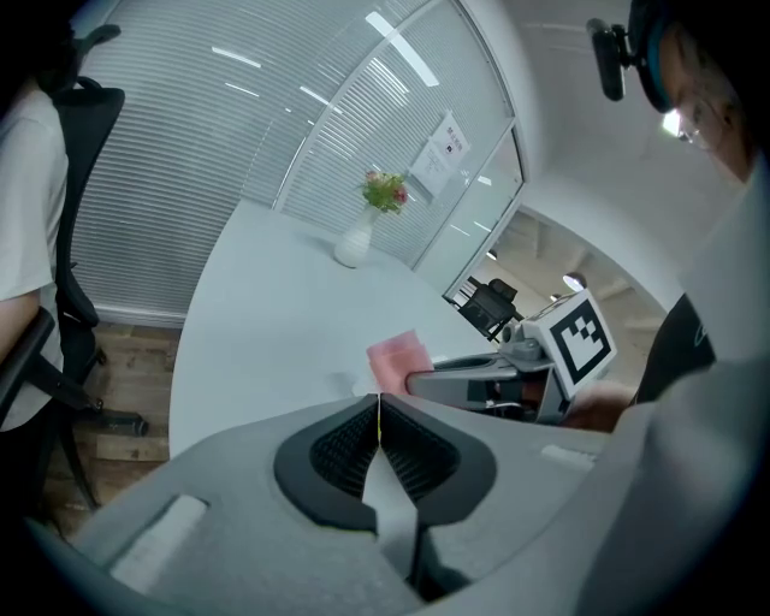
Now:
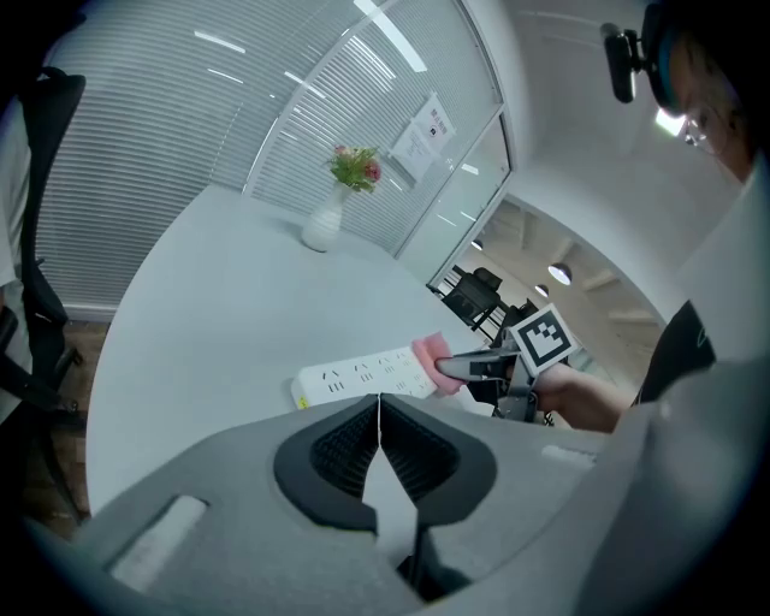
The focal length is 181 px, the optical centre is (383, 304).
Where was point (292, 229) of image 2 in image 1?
[325, 246]
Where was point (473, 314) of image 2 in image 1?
[488, 325]
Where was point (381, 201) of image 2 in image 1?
[400, 216]
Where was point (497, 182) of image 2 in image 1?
[510, 193]
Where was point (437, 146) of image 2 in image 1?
[453, 162]
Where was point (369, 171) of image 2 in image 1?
[398, 195]
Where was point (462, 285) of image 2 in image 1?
[477, 296]
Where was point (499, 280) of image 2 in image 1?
[515, 291]
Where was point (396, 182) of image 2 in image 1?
[414, 197]
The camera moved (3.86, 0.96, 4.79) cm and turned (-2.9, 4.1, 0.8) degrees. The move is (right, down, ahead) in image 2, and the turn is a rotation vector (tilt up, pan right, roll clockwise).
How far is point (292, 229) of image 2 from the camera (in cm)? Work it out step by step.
In image 1: (325, 246)
Lens distortion: too large to triangulate
Depth by eye ≈ 54.7 cm
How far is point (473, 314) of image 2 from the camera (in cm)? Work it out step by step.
In image 1: (488, 325)
Lens distortion: too large to triangulate
Depth by eye ≈ 193.5 cm
